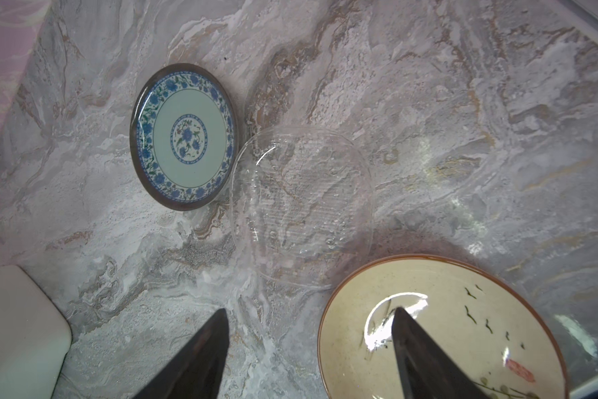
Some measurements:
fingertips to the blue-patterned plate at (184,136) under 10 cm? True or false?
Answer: false
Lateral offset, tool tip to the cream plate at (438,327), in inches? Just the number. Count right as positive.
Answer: 4.7
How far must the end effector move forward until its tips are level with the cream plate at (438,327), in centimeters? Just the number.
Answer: 6.9
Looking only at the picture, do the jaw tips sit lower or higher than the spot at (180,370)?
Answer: higher
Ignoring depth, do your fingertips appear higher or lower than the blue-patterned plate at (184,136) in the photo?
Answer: lower
